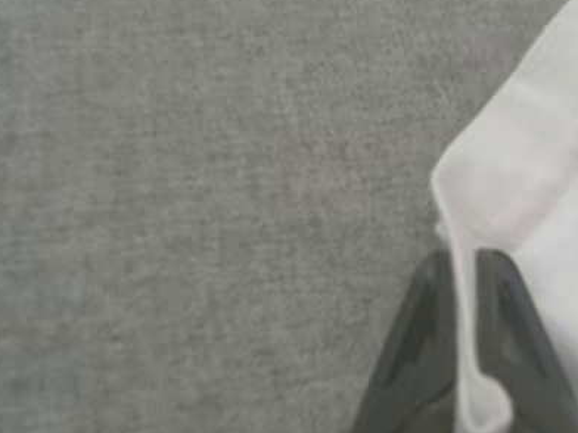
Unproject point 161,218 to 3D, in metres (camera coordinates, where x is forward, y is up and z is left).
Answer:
(0.103, 0.000, 0.016)

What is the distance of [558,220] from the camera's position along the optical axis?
99 mm

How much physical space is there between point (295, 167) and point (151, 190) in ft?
0.064

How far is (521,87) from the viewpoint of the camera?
0.108m

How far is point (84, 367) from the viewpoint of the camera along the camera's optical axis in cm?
9.4

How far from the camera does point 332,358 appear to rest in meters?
0.092

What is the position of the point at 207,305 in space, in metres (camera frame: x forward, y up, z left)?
(0.097, -0.011, 0.010)

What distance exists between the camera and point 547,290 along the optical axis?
9.1cm

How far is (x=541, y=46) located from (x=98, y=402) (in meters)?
0.082

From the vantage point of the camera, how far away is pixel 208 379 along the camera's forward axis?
0.302 ft

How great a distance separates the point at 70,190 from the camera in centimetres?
10.6

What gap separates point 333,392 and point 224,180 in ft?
0.112

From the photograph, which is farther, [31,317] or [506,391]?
[31,317]

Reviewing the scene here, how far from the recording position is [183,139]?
109mm

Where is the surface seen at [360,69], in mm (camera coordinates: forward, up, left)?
(115, 23, -11)

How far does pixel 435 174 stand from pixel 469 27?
0.032 m

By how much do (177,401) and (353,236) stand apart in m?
0.030

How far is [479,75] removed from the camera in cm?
11.4
